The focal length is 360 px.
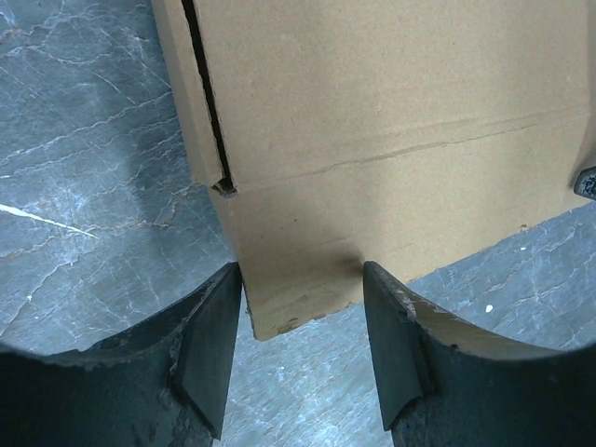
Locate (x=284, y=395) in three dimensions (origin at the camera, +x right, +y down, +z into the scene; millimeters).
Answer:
(-12, 107, 226)

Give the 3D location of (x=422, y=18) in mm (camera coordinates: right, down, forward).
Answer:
(46, -80, 141)

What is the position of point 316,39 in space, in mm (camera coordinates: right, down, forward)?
(4, -63, 124)

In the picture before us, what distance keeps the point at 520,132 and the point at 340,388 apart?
18.7 centimetres

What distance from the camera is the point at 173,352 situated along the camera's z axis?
7.4 cm

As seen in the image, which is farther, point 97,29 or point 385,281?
point 97,29

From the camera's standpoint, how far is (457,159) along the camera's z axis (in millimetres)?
161

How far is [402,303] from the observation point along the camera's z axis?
98mm

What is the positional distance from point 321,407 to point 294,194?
169 millimetres

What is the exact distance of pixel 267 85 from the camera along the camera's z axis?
12.2 cm

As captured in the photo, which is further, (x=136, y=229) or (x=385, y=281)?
(x=136, y=229)

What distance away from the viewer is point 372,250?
0.513ft

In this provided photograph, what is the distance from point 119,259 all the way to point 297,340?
4.38 inches

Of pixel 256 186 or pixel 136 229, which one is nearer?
pixel 256 186

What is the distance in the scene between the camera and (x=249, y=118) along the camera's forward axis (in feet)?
0.40

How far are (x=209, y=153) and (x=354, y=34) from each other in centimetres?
6.7

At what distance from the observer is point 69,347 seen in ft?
0.56

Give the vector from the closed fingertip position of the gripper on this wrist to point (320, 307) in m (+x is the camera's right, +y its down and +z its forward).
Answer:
(0.010, 0.017, 0.005)

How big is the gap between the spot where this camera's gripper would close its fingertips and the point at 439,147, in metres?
0.08

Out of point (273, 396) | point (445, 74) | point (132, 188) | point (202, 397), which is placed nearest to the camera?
point (202, 397)

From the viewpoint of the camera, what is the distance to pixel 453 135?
15.6cm

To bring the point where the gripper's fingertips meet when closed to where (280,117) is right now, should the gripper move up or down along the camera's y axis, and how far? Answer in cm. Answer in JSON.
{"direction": "up", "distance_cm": 5.6}

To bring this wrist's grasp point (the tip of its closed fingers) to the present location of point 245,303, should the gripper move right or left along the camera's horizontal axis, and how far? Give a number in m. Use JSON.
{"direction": "left", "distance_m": 0.029}

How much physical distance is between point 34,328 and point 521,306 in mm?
335

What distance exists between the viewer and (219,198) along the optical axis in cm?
13.2

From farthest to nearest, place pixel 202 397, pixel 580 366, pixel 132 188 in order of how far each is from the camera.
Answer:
pixel 132 188 > pixel 202 397 > pixel 580 366

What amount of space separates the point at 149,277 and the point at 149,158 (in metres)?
0.06
